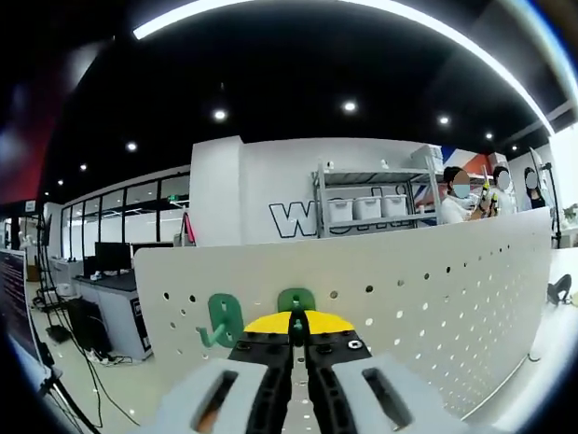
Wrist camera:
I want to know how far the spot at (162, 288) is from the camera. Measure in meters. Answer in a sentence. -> Seen from the camera, the spot at (162, 288) lies at a depth of 0.13 m.
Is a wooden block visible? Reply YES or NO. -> NO
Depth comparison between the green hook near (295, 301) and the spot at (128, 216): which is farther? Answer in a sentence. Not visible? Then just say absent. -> Of the pair the green hook near (295, 301) and the spot at (128, 216), the one farther out is the spot at (128, 216).
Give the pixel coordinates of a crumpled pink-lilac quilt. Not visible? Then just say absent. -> absent
